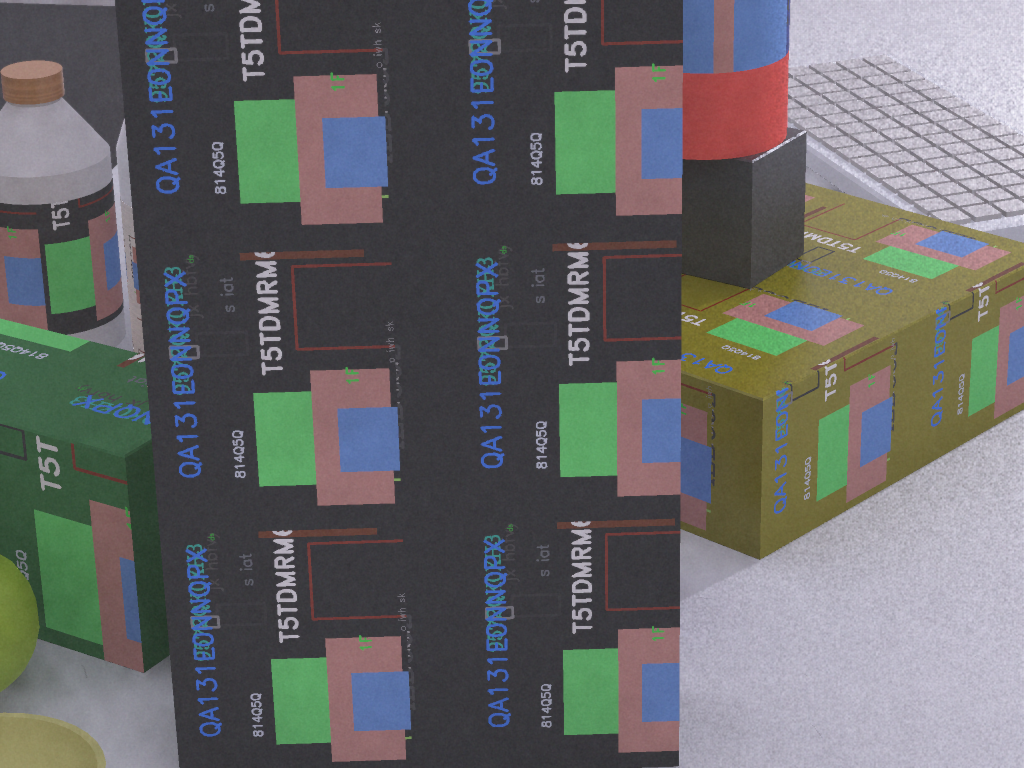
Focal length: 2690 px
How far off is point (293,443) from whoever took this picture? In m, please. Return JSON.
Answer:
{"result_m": 0.94}
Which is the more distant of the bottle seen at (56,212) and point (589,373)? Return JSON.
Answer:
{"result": "bottle seen at (56,212)"}
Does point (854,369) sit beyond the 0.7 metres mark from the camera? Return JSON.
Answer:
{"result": true}
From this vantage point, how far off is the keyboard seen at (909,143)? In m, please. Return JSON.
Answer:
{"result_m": 1.57}
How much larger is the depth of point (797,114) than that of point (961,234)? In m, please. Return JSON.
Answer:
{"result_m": 0.35}
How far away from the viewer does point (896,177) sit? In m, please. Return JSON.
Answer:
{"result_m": 1.52}
